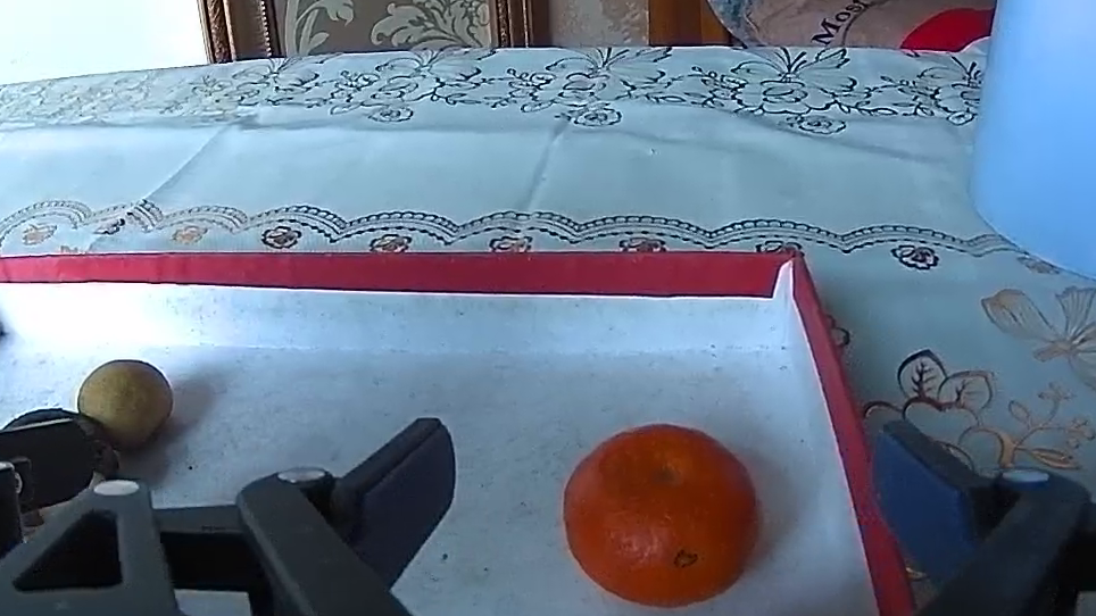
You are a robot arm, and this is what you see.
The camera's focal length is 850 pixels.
1. Distance of the tangerine at pixel (659, 509) from the lens?
17.3 cm
2. What does the tangerine at pixel (659, 509) measure across?
4.3 cm
